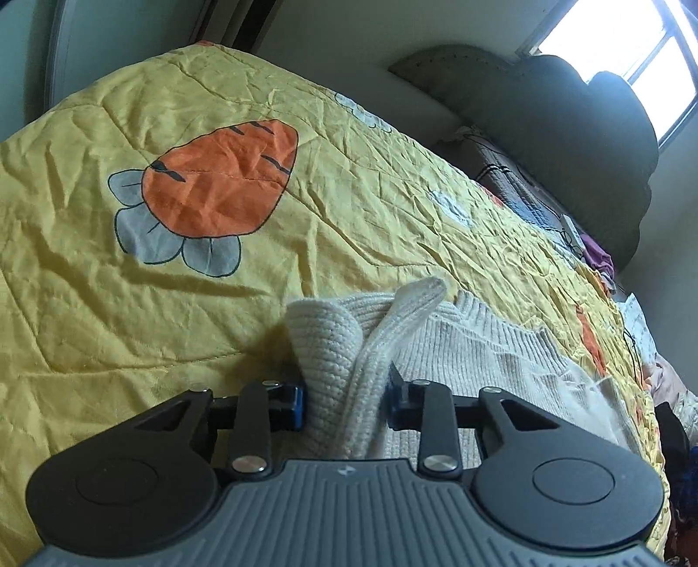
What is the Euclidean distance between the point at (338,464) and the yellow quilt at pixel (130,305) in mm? 117 mm
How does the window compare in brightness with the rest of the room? The window is very bright and washed out, while the rest of the room is dimmer.
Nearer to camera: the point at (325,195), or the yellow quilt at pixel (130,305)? the yellow quilt at pixel (130,305)
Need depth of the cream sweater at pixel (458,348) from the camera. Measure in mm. 198 mm
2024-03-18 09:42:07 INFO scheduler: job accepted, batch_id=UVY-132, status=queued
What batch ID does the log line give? UVY-132
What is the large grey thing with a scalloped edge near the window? It looks like the headboard of the bed.
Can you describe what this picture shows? A black two-fingered gripper is at a pale knitted garment lying on a bed with a yellow patterned cover, with a grey headboard and a bright window behind.
